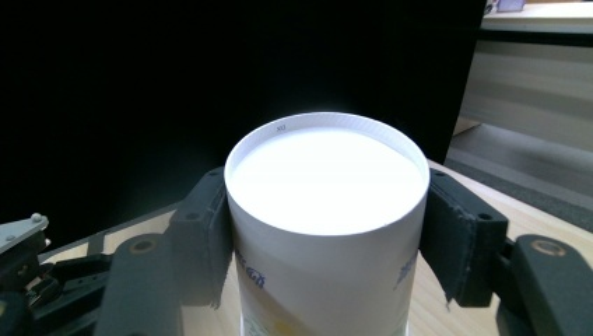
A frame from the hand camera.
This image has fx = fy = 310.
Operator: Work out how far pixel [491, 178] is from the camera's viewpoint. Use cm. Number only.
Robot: 157.1
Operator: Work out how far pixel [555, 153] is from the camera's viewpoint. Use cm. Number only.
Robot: 165.6
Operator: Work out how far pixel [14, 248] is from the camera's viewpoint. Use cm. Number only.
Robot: 21.3
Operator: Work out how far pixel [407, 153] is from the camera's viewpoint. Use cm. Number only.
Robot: 8.8
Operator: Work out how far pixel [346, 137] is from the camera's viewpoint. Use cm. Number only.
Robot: 10.0
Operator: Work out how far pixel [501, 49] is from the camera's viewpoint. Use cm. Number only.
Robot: 132.8
